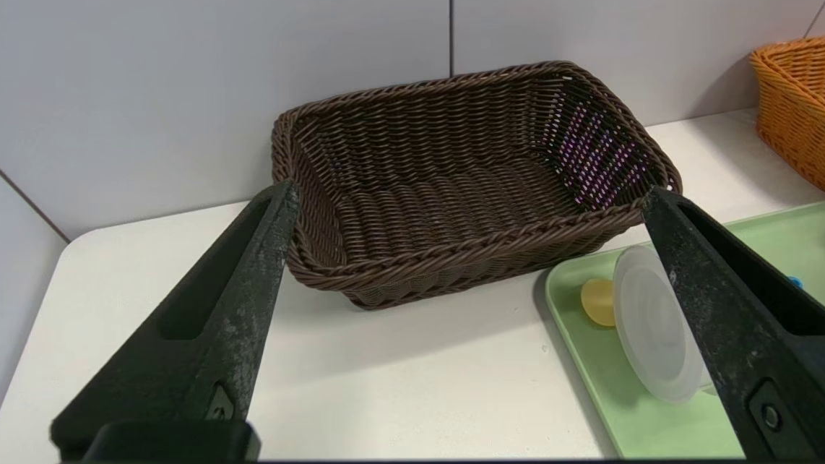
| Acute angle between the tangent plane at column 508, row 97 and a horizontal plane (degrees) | 84 deg |
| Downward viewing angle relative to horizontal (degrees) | 49 deg |
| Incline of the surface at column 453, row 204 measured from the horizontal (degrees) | 2 deg |
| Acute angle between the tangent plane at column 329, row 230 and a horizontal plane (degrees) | 73 deg |
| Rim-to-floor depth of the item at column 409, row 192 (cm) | 9 cm |
